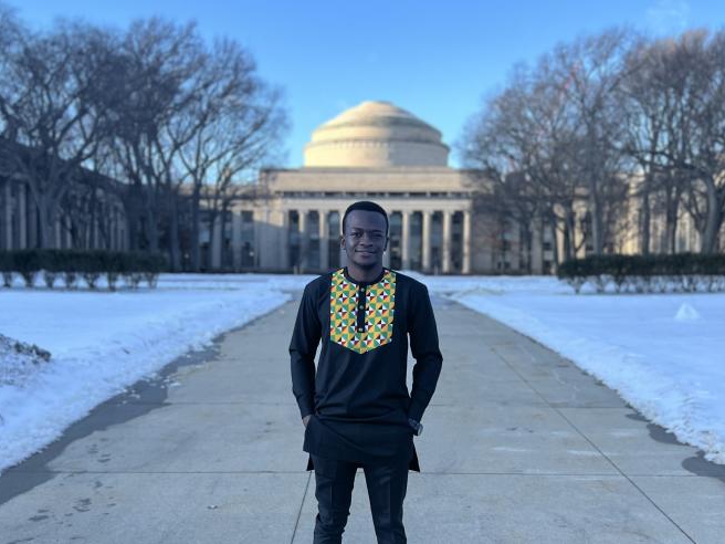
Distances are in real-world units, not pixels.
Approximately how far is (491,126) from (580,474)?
36.1 meters

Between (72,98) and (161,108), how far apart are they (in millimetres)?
4912

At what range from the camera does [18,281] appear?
92.2 feet

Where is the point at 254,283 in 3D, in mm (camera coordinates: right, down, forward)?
(-5675, 612, 35508)

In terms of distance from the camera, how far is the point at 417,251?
7832 cm

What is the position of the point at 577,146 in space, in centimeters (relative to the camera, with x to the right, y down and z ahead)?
(999, -583, 3151)

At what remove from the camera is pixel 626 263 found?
24909 millimetres

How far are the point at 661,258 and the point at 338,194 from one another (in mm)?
49651

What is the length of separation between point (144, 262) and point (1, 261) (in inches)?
204

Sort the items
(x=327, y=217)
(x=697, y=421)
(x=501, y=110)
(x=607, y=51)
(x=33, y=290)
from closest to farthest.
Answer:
1. (x=697, y=421)
2. (x=33, y=290)
3. (x=607, y=51)
4. (x=501, y=110)
5. (x=327, y=217)

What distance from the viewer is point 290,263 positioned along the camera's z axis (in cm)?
7717

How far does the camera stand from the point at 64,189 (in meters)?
32.2

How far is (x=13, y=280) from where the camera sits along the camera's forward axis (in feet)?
85.7

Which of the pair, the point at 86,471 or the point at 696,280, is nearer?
the point at 86,471

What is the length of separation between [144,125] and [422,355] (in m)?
31.7

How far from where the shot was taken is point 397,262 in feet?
246

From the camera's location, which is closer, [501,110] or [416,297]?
[416,297]

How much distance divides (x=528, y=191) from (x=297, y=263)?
3577 cm

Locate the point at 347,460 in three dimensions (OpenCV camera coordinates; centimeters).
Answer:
(-6, 74, 264)

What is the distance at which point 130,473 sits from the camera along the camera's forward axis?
4.72 metres

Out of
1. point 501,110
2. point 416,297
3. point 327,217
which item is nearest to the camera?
point 416,297

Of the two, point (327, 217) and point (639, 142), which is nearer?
point (639, 142)

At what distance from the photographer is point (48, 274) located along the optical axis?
2434 centimetres
